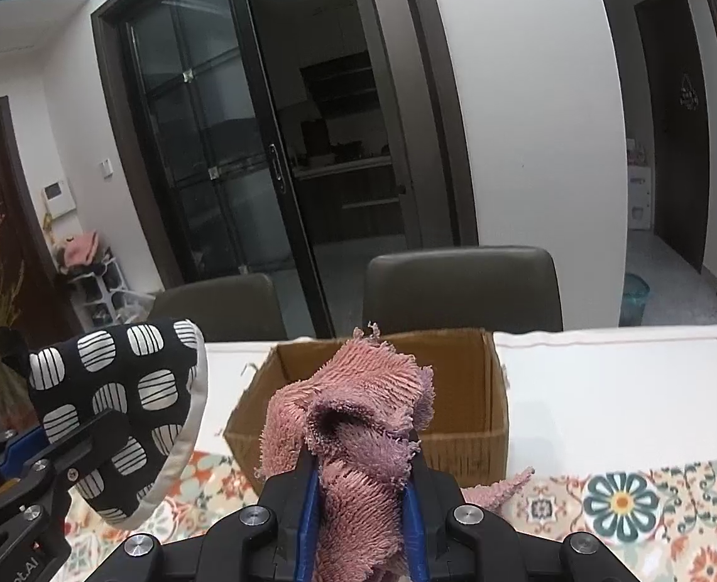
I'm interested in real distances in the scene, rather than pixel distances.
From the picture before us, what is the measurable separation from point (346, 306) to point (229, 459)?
2.01m

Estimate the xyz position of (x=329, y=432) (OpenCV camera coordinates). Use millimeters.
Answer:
(-8, 41, 107)

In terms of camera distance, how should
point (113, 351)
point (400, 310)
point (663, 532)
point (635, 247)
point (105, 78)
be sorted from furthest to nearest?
point (635, 247) > point (105, 78) > point (400, 310) > point (663, 532) > point (113, 351)

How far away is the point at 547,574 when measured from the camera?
5.5cm

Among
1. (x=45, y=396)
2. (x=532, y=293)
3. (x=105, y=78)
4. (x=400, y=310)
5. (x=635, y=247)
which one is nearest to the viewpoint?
(x=45, y=396)

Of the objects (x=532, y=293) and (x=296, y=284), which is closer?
(x=532, y=293)

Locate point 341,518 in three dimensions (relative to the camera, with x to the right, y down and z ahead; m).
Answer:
(-0.005, 0.061, 0.091)

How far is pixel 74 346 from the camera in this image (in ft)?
0.41

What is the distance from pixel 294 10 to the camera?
9.432 feet

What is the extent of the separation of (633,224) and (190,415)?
3.74 meters

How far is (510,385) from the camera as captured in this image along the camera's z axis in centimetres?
49.5

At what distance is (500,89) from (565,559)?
4.498 feet

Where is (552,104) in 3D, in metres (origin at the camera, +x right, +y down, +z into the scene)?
(0.644, -0.654, 1.090)

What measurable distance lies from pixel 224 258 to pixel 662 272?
2801mm

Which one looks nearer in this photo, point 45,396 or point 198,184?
point 45,396

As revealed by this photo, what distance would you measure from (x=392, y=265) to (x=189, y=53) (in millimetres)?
1499

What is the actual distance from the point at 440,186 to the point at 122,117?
5.136 ft

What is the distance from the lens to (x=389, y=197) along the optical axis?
335.4 cm

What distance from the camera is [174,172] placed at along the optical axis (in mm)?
1716

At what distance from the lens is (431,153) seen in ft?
4.79

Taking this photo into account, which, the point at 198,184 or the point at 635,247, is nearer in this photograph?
the point at 198,184

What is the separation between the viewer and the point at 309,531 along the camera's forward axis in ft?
0.24

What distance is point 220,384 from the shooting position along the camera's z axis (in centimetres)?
64.9
